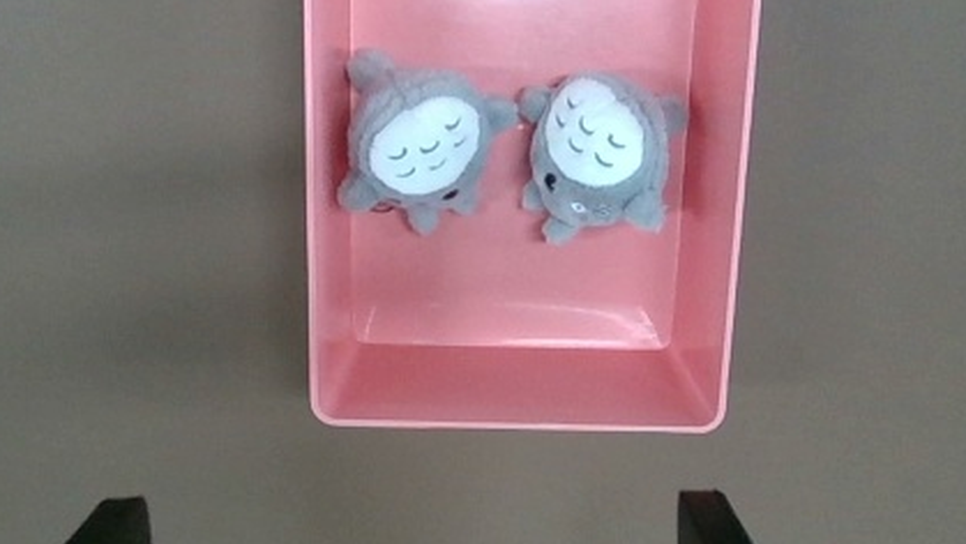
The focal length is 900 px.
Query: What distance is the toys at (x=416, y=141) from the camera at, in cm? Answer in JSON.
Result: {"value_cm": 51.3}
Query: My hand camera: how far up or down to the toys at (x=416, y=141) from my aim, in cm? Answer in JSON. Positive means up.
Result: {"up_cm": 4.3}
